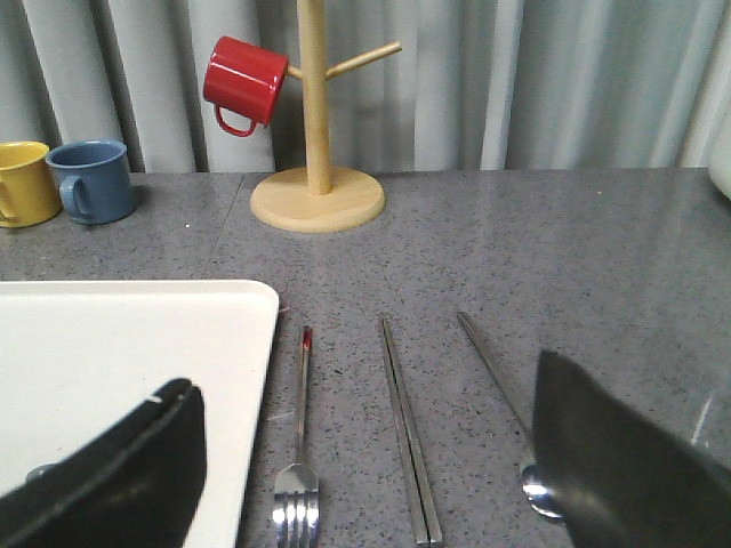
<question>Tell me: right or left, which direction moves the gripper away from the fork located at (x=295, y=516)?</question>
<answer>right</answer>
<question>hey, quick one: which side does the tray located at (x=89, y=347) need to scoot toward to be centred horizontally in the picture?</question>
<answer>right</answer>
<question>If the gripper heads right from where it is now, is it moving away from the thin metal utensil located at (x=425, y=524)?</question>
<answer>no</answer>
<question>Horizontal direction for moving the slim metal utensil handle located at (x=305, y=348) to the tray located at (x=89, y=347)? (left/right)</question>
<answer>left</answer>
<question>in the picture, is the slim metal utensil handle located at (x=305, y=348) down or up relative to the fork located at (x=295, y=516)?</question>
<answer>up</answer>
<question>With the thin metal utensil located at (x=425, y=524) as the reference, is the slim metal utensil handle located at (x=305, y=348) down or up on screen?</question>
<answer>up</answer>
